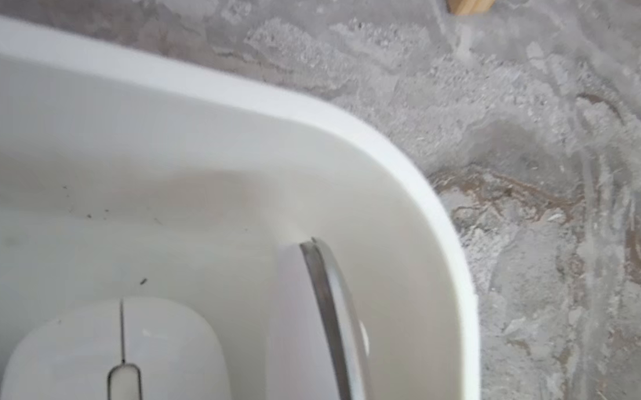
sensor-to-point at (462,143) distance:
17.9 cm
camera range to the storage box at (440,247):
8.7 cm
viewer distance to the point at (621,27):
23.4 cm
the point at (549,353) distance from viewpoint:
18.5 cm
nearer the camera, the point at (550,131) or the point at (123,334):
The point at (123,334)
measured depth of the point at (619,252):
21.4 cm
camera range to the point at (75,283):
11.5 cm
